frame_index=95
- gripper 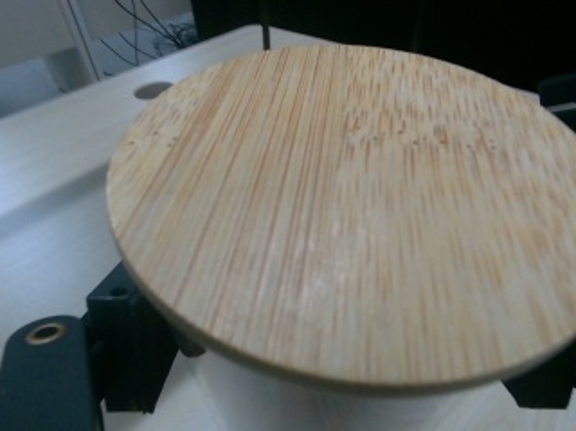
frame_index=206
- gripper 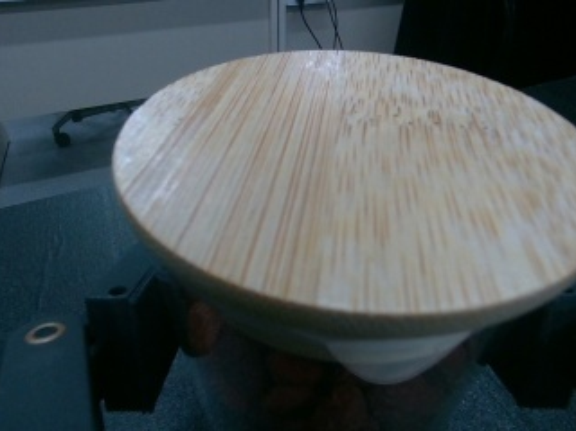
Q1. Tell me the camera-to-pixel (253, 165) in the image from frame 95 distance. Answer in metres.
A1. 0.078 meters

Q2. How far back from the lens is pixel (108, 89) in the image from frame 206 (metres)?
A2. 1.525 meters

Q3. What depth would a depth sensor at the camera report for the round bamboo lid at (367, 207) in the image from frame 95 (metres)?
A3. 0.071 meters

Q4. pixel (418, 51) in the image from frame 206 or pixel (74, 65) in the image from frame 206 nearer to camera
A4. pixel (418, 51) in the image from frame 206

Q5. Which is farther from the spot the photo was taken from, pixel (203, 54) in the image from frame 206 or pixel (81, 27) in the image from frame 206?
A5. pixel (203, 54) in the image from frame 206

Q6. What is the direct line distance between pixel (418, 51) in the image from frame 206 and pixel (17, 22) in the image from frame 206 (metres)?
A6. 1.323 meters

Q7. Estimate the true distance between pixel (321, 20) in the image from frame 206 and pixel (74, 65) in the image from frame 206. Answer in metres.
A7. 1.019 meters

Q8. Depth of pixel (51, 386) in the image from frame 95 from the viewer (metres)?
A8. 0.061 meters

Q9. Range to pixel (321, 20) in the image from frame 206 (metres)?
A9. 1.712 meters

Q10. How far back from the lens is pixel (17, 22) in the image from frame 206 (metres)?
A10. 1.297 meters

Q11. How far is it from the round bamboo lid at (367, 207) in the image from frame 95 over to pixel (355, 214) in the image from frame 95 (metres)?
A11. 0.003 meters

